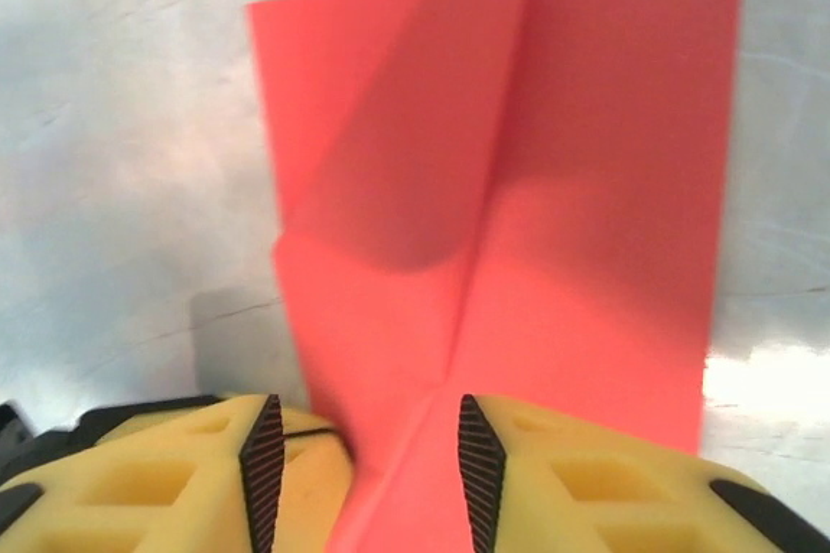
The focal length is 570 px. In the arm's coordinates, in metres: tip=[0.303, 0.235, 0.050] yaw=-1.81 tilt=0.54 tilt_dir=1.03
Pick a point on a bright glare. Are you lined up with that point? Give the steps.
Bright glare: at (772, 381)
Spot straight below the gripper: (459, 316)
Error right in the picture: about 0.057 m
Error up in the picture: about 0.002 m
Picture right, in the arm's axes = (cos(yaw), sin(yaw)) = (cos(-1.81), sin(-1.81)) = (-0.237, -0.972)
Picture up, in the arm's axes = (-sin(yaw), cos(yaw)) = (0.972, -0.237)
Move = error right * picture right + error up * picture up = 0.057 * (-0.237, -0.972) + 0.002 * (0.972, -0.237) = (-0.012, -0.056) m
Goal = tip + move = (0.303, 0.235) + (-0.012, -0.056) = (0.291, 0.179) m
Distance to move = sqrt((-0.012)^2 + (-0.056)^2) = 0.057 m
Lined up (within 0.02 m)? 0.057 >= 0.02, so no
